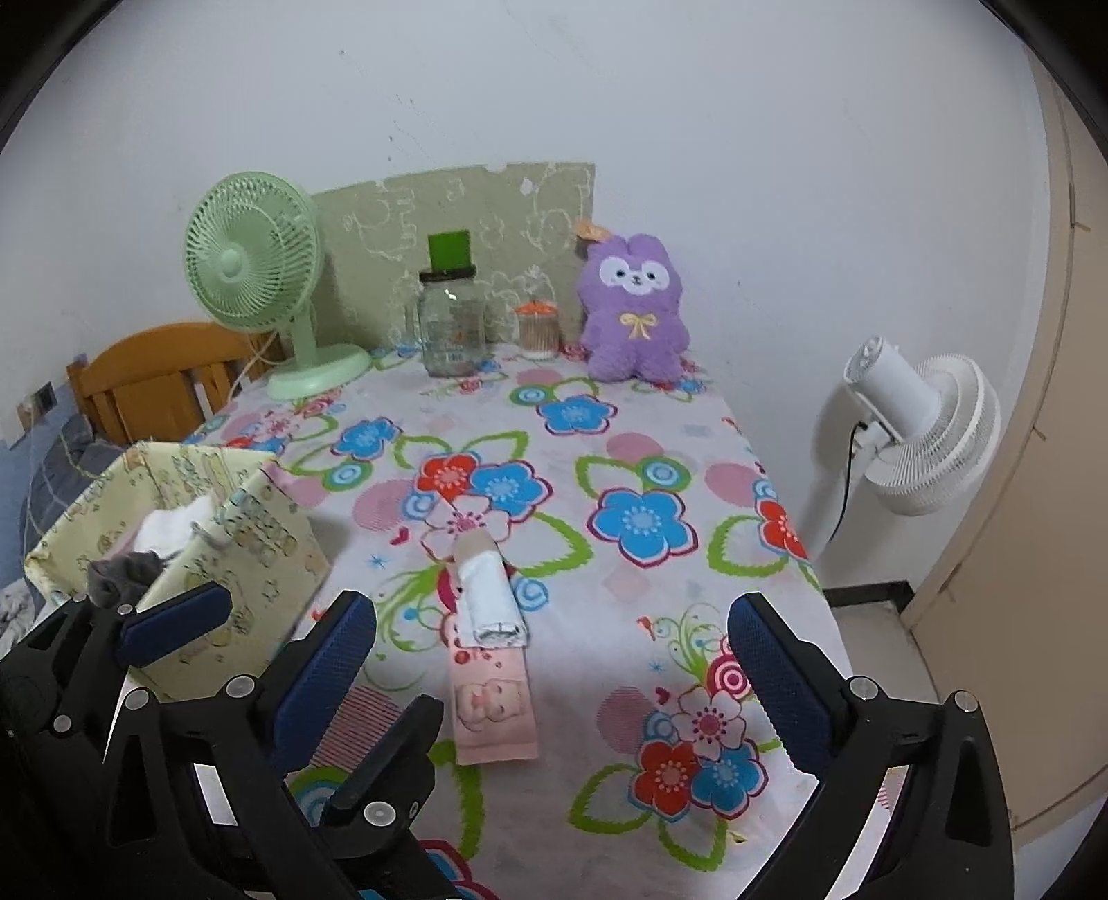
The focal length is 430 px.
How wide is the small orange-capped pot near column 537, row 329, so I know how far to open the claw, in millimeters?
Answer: 58
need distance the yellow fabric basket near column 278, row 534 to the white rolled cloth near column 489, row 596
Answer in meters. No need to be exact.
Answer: 0.13
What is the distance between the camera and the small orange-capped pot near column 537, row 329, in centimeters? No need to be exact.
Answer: 55
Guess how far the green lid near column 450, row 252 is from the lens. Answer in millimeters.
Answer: 450
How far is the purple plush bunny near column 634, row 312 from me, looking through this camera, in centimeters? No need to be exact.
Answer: 49
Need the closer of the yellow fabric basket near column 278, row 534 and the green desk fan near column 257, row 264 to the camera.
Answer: yellow fabric basket
